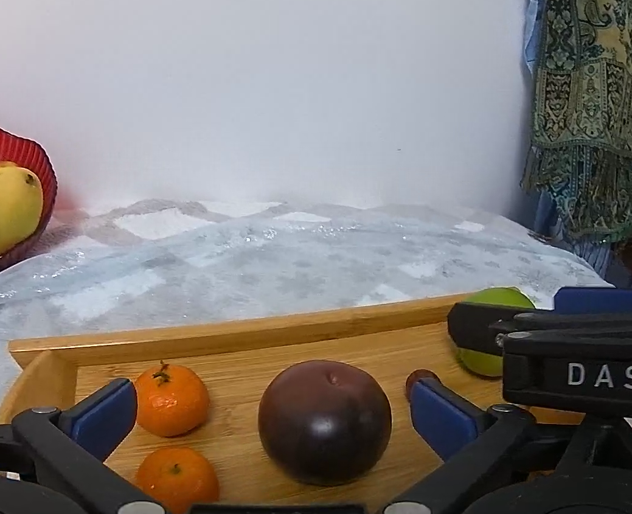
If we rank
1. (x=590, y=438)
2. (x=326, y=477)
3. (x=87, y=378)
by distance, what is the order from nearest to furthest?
(x=590, y=438), (x=326, y=477), (x=87, y=378)

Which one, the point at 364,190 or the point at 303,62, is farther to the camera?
the point at 364,190

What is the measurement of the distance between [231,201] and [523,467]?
22.24 inches

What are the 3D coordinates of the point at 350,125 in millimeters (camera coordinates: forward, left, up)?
(619, -50, 184)

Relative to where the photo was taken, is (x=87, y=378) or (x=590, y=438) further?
(x=87, y=378)

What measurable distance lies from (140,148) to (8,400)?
0.431 metres

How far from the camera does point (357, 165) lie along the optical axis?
2.140 ft

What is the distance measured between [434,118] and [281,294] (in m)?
0.424

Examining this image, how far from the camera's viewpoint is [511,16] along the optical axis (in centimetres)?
60.5

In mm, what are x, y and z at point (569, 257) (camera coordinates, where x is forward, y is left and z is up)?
(544, -342, 2)

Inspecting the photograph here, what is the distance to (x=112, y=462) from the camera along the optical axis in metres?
0.194

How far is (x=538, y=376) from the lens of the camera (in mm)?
110

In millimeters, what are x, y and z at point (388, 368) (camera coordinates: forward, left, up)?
(285, -47, -71)

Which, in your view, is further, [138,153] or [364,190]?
[364,190]

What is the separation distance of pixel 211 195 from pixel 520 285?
408 millimetres

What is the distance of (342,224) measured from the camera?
1.716ft

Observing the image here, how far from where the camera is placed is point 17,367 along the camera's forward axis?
246mm

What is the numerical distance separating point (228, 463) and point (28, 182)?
12.53 inches

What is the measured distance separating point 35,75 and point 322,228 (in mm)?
407

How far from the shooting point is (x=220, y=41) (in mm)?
515

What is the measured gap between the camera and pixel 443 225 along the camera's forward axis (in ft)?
1.917

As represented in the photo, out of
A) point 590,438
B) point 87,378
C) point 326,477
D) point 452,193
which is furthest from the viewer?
point 452,193

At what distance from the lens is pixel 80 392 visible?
0.752 feet
